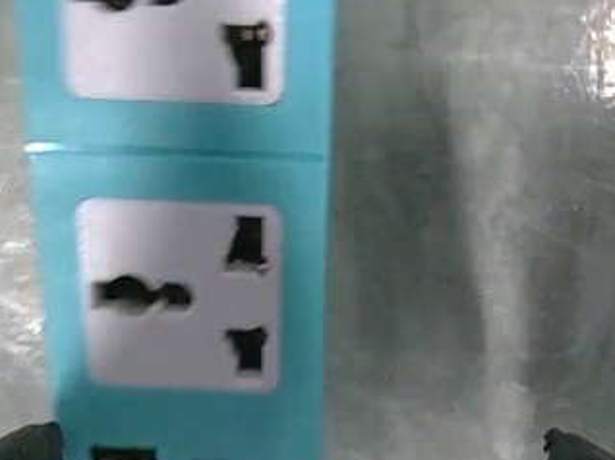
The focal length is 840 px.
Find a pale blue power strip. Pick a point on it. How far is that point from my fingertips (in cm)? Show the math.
Where the fingertips would meet: at (301, 437), depth ≈ 14.9 cm
Pale blue power strip: at (182, 180), depth ≈ 13.5 cm
Forward = object depth − fingertip depth = 13.5 − 14.9 = -1.4 cm
Right of the fingertips ≈ -1.9 cm
Down from the fingertips ≈ -4.3 cm
Distance = √(forward² + right² + down²) = √((-1.4)² + (-1.9)² + (-4.3)²) = 4.9 cm
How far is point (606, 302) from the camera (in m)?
0.174
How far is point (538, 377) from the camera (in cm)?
18.0
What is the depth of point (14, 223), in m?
0.170
